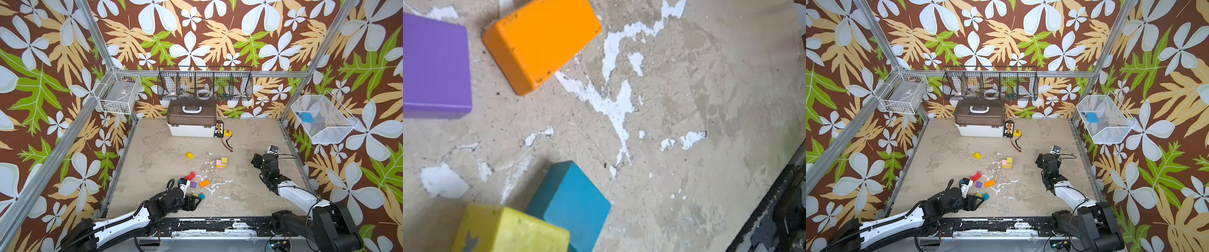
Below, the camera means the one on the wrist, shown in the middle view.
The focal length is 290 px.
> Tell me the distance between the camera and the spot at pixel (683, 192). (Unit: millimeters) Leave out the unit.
216
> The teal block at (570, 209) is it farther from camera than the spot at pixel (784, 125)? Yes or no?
no
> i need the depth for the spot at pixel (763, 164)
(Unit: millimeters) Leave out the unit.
349
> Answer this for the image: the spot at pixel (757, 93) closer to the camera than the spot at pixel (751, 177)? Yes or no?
no
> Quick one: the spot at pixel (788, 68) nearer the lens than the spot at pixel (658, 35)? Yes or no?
no
